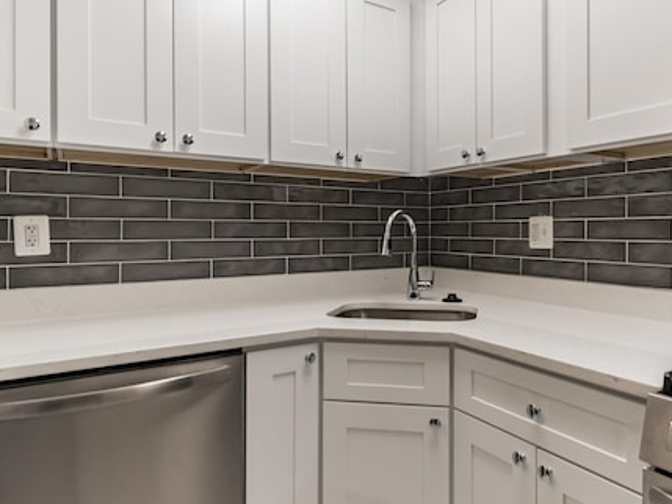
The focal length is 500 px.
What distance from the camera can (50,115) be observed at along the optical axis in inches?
58.8

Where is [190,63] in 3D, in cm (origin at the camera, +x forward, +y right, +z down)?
(166, -46, -61)

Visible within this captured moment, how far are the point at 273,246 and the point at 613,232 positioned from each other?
132 centimetres

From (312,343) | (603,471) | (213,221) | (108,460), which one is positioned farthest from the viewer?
(213,221)

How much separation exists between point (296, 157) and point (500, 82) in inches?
30.6

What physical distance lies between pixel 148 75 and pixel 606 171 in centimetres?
155

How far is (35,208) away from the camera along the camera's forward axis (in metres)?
1.76

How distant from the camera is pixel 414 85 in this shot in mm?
2054

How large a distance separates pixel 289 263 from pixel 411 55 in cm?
103

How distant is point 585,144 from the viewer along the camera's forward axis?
4.55 ft

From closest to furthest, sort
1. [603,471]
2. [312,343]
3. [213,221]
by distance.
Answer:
[603,471] < [312,343] < [213,221]

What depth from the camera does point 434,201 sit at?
248 cm

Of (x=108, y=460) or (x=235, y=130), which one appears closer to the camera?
(x=108, y=460)

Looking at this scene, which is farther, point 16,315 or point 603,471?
point 16,315

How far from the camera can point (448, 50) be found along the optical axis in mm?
1889

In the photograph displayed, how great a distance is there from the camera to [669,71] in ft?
3.77

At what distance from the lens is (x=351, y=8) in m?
1.91

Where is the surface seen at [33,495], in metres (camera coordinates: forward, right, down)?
(1.24, -0.67, 0.55)

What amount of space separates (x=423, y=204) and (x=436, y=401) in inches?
49.6

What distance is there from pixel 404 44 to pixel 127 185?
1.21 meters

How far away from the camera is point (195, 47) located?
5.46ft

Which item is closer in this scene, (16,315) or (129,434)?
(129,434)

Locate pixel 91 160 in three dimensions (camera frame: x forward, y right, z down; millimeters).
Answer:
(1768, -802, -309)
